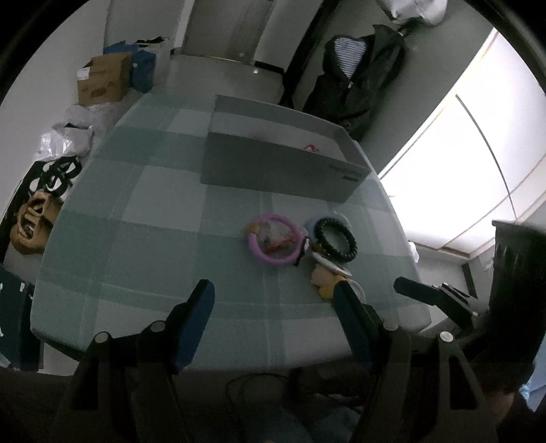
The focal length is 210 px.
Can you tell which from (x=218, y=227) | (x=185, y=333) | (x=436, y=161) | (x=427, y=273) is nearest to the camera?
(x=185, y=333)

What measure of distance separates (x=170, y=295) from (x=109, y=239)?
7.3cm

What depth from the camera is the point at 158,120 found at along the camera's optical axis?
23.1 cm

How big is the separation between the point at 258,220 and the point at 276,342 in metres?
0.108

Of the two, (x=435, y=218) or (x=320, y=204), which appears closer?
(x=320, y=204)

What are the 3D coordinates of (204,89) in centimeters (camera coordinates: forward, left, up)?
(115.9, 46.8, 98.8)

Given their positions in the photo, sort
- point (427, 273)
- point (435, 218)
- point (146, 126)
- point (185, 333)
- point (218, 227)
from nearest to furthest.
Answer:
point (185, 333) → point (218, 227) → point (146, 126) → point (435, 218) → point (427, 273)

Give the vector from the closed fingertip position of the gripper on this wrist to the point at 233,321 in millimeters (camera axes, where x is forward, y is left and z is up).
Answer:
(12, 28, -31)

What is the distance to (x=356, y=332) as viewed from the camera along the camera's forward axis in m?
0.078

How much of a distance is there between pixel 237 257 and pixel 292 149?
0.351 ft

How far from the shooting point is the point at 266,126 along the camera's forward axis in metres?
0.249

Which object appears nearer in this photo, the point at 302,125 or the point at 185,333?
the point at 185,333

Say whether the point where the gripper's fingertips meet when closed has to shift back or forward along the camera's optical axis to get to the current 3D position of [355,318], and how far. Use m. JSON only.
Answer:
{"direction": "back", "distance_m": 0.050}

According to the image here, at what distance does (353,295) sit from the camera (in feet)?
0.310

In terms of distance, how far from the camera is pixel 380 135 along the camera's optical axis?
1.574ft

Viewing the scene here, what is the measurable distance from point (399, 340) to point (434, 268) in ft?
4.650

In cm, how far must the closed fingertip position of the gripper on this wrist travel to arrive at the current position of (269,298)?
3.6

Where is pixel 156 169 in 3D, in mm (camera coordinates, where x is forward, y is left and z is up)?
(189, 122, 66)

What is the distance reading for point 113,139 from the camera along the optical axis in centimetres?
18.7

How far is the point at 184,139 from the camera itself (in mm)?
228

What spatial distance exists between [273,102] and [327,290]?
154.0 cm

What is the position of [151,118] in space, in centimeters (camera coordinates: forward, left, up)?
(22.9, 17.1, 16.2)

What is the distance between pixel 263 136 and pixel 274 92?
5.324 feet

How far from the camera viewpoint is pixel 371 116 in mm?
489

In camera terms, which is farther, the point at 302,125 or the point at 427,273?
the point at 427,273

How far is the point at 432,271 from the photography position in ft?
3.331

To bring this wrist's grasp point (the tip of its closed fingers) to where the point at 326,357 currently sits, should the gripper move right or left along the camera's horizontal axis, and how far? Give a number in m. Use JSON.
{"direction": "right", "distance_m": 0.044}
